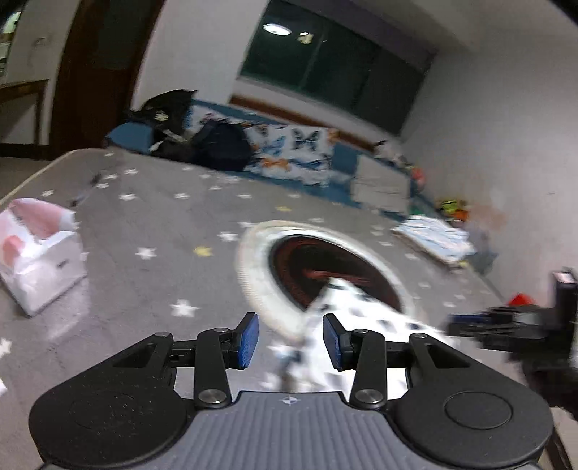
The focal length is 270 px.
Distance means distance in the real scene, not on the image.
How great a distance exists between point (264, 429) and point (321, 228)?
49.1 cm

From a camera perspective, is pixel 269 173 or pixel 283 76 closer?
pixel 269 173

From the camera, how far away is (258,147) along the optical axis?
5.891ft

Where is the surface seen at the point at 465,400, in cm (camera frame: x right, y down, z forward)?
(4.5, 3.8, 5.0)

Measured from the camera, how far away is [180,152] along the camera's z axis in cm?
132.8

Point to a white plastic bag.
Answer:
(40, 253)

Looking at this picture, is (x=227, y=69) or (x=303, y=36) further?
(x=303, y=36)

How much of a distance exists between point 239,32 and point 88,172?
1.84 metres

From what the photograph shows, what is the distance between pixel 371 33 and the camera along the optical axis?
6.829 ft

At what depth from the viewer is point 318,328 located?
273 millimetres

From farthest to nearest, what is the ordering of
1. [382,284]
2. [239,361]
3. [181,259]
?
[382,284] → [181,259] → [239,361]

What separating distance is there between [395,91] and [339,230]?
9.705 ft

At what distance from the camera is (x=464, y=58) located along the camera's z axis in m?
1.85

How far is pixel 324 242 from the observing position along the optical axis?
48.4 cm

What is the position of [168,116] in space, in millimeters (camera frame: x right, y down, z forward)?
(-773, -860, 1404)

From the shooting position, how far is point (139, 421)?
4.5cm

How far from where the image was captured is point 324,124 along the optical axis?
246.8 centimetres

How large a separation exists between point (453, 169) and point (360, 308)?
249.1 centimetres
